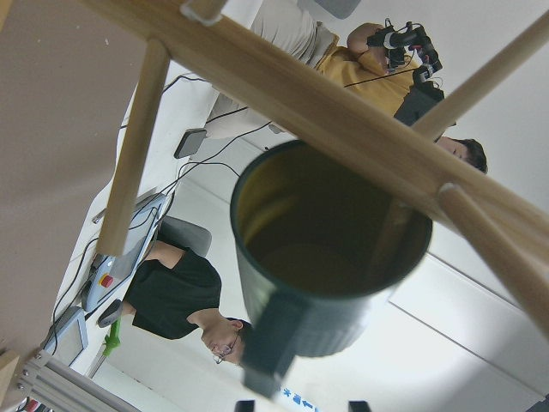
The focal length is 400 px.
lens-to-spot at pixel (190,151) distance - 1122 mm
depth at the spot at pixel (372,116) - 144 mm
camera-to-spot at pixel (111,299) distance - 1284 mm
farther one between the spot at pixel (105,324) and the spot at pixel (497,354) - The spot at pixel (497,354)
